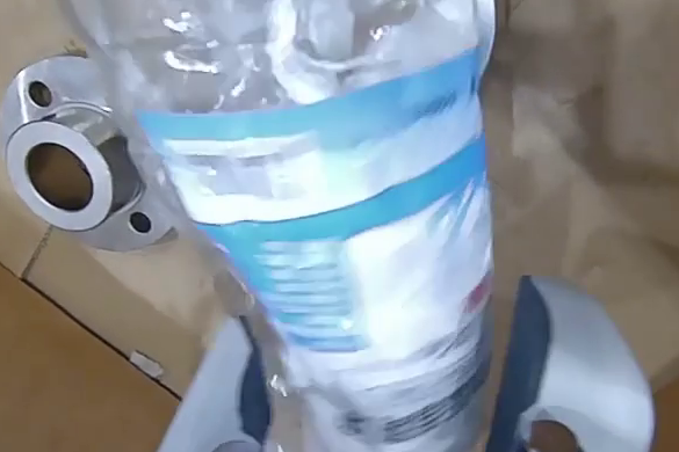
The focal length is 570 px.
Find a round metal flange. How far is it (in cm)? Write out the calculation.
Position in the image: (66, 155)
Endpoints: (23, 69), (123, 250)
Size in pixels = √((123 − 23)² + (250 − 69)²) = 207 px
Physical size ≈ 5.7 cm
Depth = focal length × physical size / size in pixels = 570 × 5.7 / 207 = 15.7 cm
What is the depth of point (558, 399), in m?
0.090
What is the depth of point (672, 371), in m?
0.175
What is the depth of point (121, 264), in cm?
18.7
